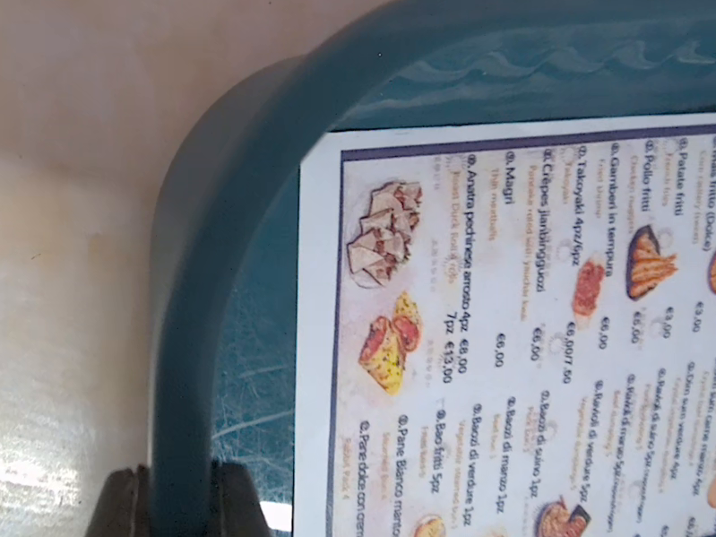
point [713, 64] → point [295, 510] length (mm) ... 159
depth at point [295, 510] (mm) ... 177
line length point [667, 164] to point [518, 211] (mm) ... 50
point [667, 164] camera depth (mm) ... 203
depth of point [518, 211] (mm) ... 181
